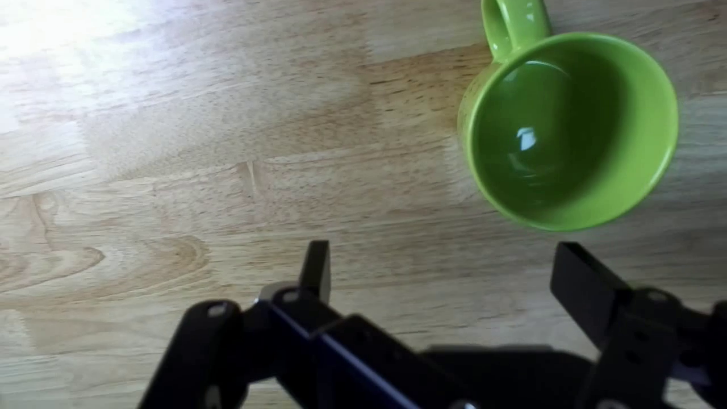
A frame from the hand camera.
Depth estimate for the point at (58, 296), please.
Answer: About 14.6 inches.
Check if the point at (198, 270) is closer to camera than the point at (515, 125). (yes/no)
Answer: No.
How long would a straight line from the point at (254, 162) to the point at (198, 270) be?
Answer: 4.2 inches or so.
